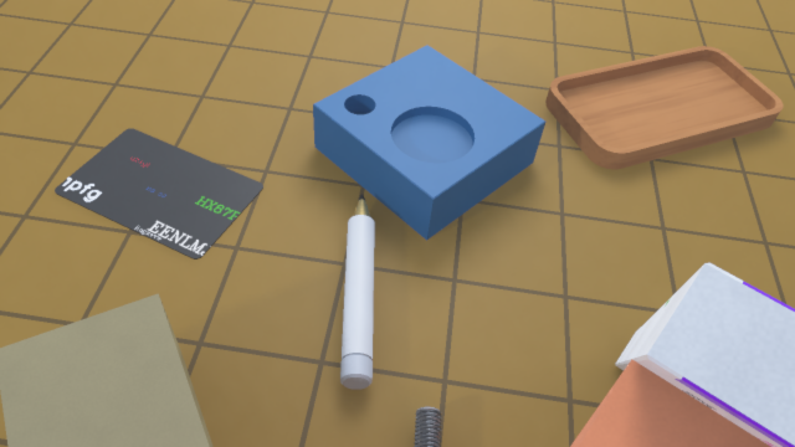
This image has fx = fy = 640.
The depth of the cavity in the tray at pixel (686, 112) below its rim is 0.8 cm.
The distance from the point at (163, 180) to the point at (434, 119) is 13.9 cm.
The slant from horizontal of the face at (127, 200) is 0°.
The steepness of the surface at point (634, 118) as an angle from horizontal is 0°.
